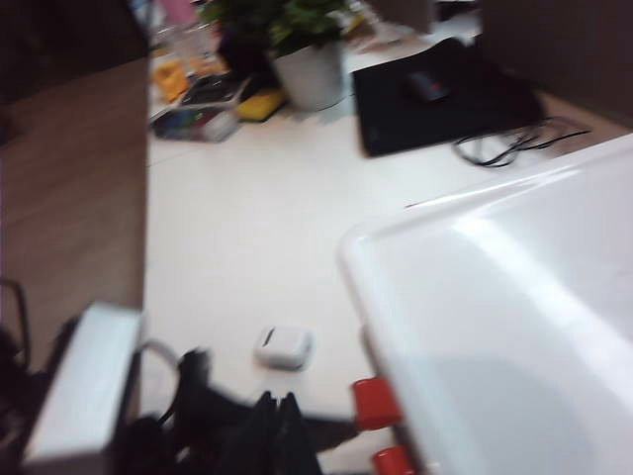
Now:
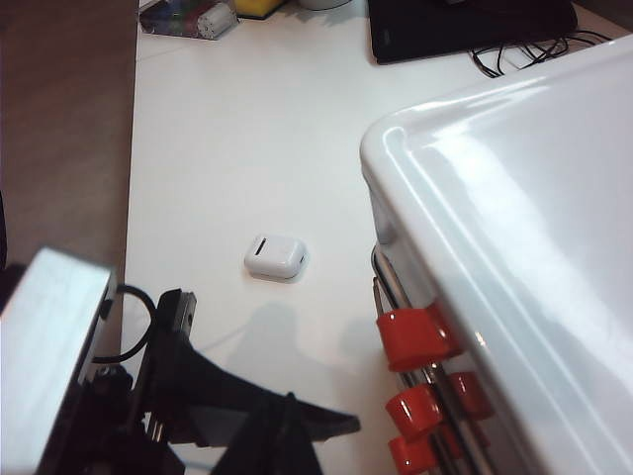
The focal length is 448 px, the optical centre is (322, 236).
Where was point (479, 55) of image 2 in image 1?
[461, 144]
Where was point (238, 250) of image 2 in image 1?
[248, 342]
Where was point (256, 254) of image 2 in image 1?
[265, 345]
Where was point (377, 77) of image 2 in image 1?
[368, 170]
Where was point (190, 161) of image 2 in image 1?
[201, 257]
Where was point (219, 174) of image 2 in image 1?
[227, 268]
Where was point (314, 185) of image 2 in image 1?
[316, 274]
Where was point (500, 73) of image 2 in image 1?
[480, 160]
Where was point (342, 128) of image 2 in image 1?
[340, 218]
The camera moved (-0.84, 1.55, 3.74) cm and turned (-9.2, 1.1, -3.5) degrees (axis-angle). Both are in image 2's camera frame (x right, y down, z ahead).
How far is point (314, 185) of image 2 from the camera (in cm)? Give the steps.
Match in image 1: (316, 274)
Lens distortion: small
With the camera's turn undone = (316, 274) rotated by (9.2, -1.1, 3.5) degrees = (307, 201)
Parallax in y = 201 − 185 = 16 px
Pixels from centre = 201 − 236 = -35 px
Depth = (focal length × move down − pixels from centre × move ahead) / parallax = (448 × 1.55 − (-35) × 3.74) / 16 = (694.4 − (-130.9)) / 16 = 825.3 / 16 = 51.6 cm
